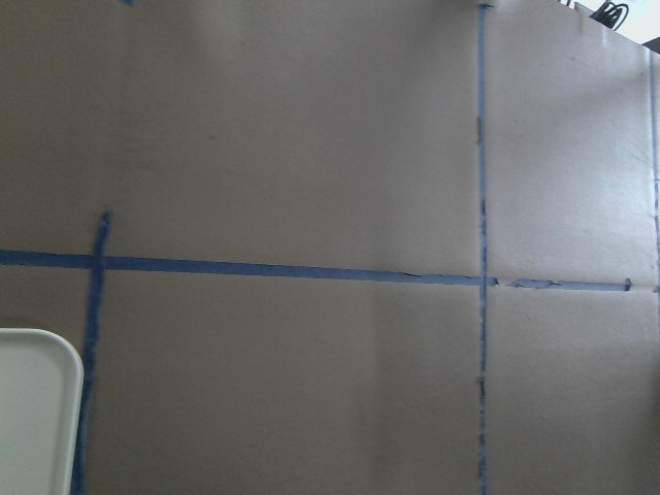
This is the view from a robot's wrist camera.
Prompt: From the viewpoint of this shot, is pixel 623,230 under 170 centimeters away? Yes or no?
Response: Yes

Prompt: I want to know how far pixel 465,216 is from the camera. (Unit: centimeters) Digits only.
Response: 54.6

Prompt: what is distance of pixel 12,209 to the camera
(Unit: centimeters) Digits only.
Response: 32.8

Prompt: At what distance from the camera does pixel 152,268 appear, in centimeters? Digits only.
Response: 37.1

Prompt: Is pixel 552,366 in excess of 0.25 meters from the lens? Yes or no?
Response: Yes

